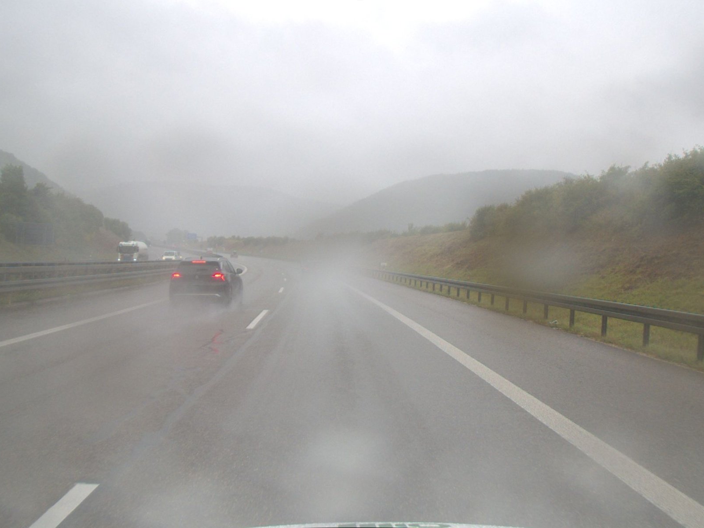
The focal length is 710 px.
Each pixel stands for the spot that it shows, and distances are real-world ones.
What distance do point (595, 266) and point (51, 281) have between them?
834 inches

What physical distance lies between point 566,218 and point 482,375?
3115cm

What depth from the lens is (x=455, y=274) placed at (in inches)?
1989

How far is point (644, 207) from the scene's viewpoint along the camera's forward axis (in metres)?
30.5

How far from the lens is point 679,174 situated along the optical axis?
2786 centimetres

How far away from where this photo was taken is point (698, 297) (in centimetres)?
1907

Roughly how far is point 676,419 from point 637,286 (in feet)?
57.4

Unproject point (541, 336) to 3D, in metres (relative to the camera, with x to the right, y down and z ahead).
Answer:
(3.92, 1.43, 14.67)

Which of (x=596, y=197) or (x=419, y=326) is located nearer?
(x=419, y=326)

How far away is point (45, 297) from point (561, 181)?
32.3m

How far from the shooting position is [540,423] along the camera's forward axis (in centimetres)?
695

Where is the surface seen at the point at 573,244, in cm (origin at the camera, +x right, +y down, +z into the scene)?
(1138, -93, 3645)

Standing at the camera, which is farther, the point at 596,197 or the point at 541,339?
the point at 596,197

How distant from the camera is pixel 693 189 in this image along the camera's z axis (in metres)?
26.4

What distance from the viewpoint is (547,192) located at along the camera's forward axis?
157 ft

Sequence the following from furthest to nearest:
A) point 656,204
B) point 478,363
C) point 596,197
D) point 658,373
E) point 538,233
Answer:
point 538,233 → point 596,197 → point 656,204 → point 478,363 → point 658,373

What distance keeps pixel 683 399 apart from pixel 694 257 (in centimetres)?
1629

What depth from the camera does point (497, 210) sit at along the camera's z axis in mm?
59603

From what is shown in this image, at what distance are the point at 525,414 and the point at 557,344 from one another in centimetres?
629

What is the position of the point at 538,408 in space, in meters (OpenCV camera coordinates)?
(1.99, 1.47, 7.57)

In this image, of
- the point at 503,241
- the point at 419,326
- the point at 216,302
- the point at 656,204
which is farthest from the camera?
the point at 503,241

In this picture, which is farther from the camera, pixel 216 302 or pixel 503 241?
pixel 503 241

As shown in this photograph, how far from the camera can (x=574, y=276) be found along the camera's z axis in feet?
96.9
